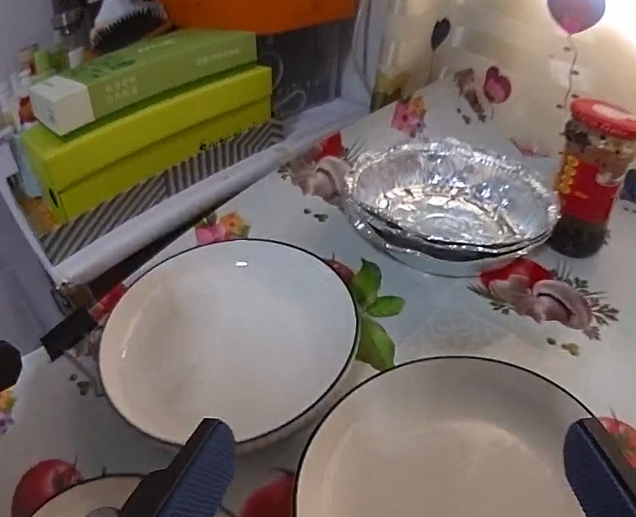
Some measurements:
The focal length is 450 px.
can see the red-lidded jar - YES
